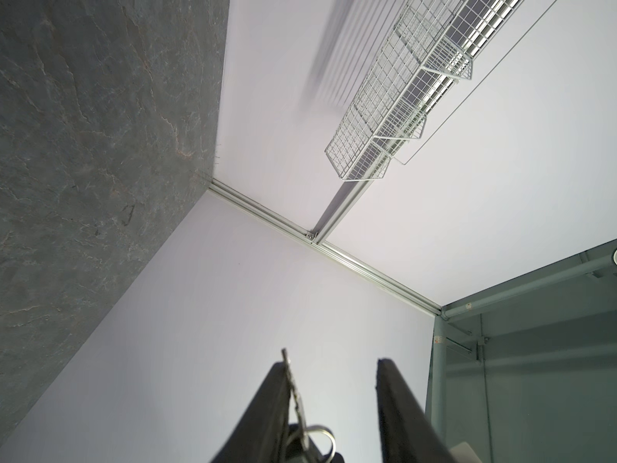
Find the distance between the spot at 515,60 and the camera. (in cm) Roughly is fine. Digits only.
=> 37
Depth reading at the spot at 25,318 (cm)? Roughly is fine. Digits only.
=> 38
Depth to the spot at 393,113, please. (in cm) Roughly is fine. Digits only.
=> 51
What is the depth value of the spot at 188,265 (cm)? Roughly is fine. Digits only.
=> 76
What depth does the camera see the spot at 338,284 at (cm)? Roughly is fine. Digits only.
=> 91
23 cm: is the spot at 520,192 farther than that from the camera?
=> yep
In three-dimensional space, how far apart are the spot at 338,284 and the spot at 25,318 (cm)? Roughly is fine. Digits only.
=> 72
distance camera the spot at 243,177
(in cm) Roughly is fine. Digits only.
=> 84
